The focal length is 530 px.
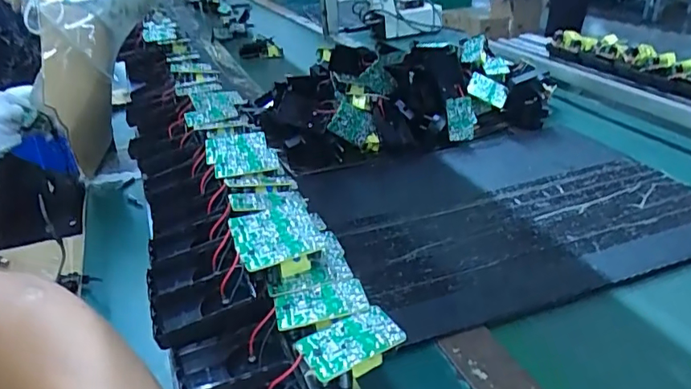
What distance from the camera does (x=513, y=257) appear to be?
560 millimetres

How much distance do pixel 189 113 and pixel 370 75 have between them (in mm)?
282

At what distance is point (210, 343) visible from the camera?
364 mm

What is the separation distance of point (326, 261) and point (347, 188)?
0.909ft

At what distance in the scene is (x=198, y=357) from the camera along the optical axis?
36.4 centimetres

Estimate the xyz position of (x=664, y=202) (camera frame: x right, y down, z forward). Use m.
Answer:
(0.381, 0.009, 0.637)

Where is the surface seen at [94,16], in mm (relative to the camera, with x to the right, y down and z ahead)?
(-344, -244, 729)

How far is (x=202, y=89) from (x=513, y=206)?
0.474 m

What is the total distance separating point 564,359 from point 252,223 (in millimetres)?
279

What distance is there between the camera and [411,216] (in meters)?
0.624

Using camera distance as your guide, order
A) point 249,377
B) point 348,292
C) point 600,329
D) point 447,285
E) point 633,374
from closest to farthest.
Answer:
point 249,377 → point 348,292 → point 633,374 → point 600,329 → point 447,285

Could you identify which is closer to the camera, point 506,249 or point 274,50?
point 506,249

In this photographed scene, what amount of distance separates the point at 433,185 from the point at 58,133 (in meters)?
0.567

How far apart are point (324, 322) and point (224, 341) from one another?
71mm

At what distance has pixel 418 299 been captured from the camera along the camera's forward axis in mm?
505

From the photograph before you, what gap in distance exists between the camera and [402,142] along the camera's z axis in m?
0.797

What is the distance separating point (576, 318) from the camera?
0.481 metres

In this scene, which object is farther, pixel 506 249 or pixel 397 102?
pixel 397 102

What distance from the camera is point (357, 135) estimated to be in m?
0.767

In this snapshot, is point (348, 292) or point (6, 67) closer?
point (348, 292)

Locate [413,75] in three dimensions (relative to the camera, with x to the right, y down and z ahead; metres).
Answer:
(0.110, -0.193, 0.864)

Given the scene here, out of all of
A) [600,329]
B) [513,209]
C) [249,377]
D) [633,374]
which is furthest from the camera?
[513,209]

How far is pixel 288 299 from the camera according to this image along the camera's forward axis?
0.385 m
